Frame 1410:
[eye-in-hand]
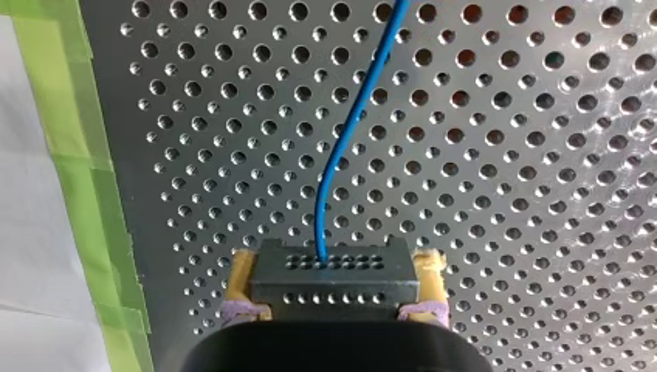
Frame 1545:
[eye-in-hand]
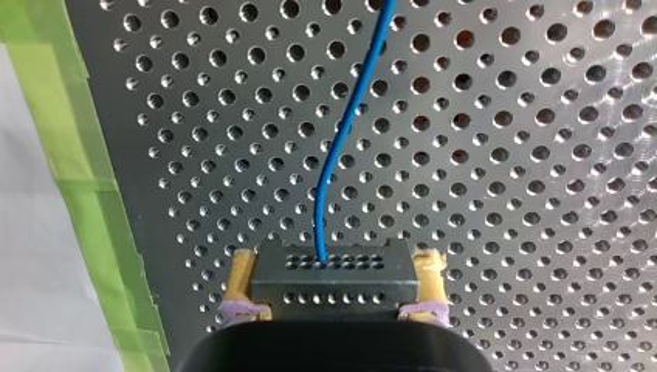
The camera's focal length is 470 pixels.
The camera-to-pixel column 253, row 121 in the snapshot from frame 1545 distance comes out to 251 mm.
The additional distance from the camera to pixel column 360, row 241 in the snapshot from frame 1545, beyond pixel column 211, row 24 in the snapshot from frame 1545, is 55 mm.
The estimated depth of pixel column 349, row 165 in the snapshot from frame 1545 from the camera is 261 mm.
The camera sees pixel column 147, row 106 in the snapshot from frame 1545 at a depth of 254 mm.
